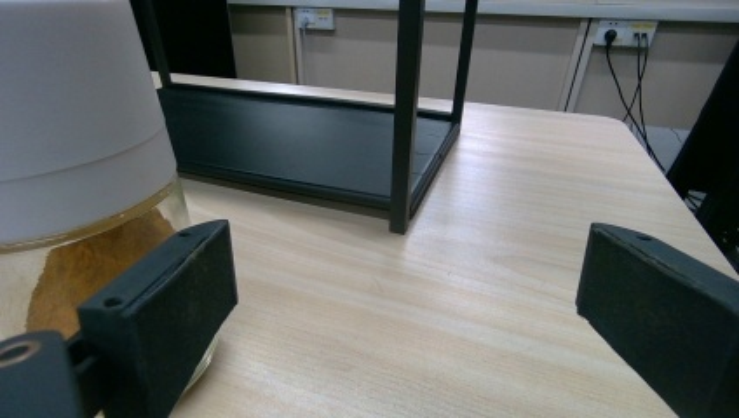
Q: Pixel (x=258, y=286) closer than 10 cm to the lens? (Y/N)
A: N
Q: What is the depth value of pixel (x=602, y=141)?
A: The picture puts pixel (x=602, y=141) at a depth of 46.6 cm.
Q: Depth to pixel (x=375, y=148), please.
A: Pixel (x=375, y=148) appears at a camera distance of 36.5 cm.
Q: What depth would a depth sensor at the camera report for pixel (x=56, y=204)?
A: From the viewpoint of this photo, pixel (x=56, y=204) is 10.3 cm away.
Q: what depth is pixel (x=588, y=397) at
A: The camera sees pixel (x=588, y=397) at a depth of 17.3 cm.
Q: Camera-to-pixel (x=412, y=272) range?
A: From where the picture was taken, pixel (x=412, y=272) is about 24.3 cm away.
